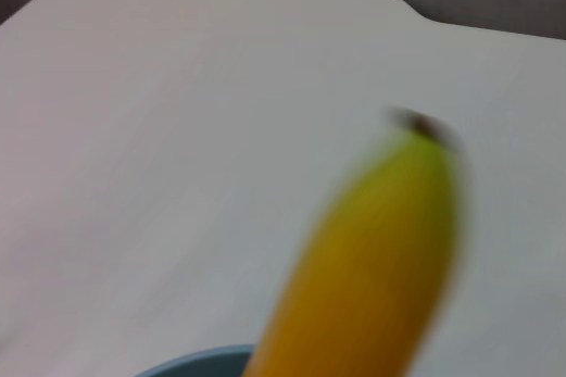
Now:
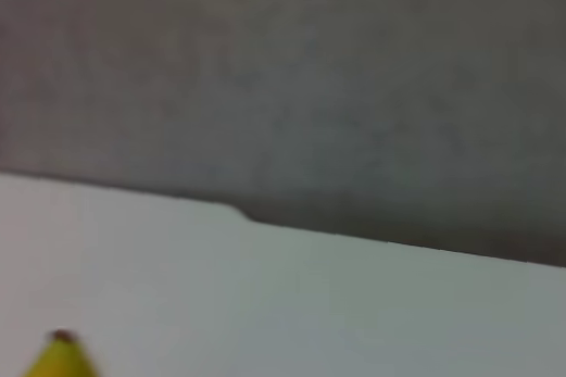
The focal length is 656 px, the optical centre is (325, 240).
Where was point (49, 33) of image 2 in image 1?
out of view
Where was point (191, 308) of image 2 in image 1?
[368, 154]
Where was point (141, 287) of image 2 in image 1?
[305, 123]
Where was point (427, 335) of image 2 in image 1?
out of view
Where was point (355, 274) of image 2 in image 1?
out of view
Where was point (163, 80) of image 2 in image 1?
out of view
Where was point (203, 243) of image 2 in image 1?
[371, 57]
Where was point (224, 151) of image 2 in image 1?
out of view
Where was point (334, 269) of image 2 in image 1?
[551, 94]
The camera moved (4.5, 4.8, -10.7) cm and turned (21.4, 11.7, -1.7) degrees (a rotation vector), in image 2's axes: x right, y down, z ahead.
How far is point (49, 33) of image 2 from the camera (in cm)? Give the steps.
Same point in image 1: out of view, so can't triangulate
Estimated depth ~ 66.7 cm
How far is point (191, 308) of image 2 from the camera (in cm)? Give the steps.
Same point in image 1: (368, 154)
Lens distortion: small
Corrected for the turn = (368, 154) rotated by (-21.4, -11.7, 1.7) degrees = (230, 403)
Shift in y = 403 - 308 = 95 px
Pixels from centre = 403 - 240 = 163 px
Depth = (focal length * move down - pixels from centre * move ahead) / shift = (656 * 4.8 - 163 * (-10.7)) / 95 = (3148.8 - (-1744.1)) / 95 = 4892.9 / 95 = 51.5 cm
